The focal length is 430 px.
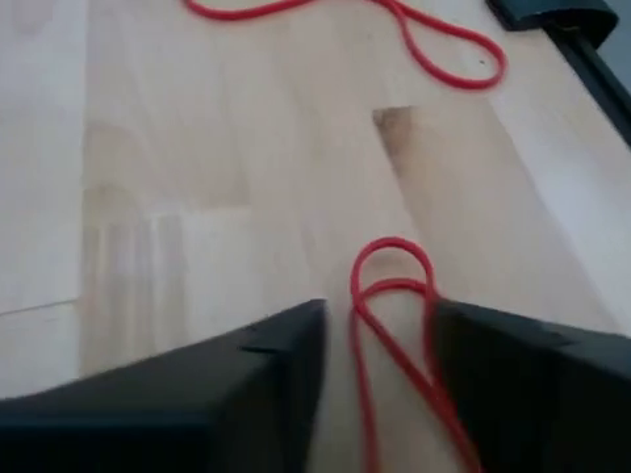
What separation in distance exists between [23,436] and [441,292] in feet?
0.33

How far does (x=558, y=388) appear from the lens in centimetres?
5.8

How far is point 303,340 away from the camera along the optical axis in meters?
0.08

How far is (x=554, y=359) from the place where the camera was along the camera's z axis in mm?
58

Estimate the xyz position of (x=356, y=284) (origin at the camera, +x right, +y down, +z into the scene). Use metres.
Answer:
(0.011, 0.013, 0.116)

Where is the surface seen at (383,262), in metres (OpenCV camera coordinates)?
(0.020, 0.007, 0.122)

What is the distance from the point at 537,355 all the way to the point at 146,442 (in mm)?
54

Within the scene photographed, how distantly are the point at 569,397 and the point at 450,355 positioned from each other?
39mm

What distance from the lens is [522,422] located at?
0.06 meters

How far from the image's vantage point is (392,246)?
0.12 meters

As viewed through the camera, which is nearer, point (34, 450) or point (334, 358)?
point (34, 450)

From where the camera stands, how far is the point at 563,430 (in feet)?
0.18

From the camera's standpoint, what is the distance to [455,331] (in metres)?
0.09

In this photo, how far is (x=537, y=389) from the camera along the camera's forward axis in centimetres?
6.2

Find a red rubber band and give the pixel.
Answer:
(387, 284)

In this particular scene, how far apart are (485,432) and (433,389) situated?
31 mm
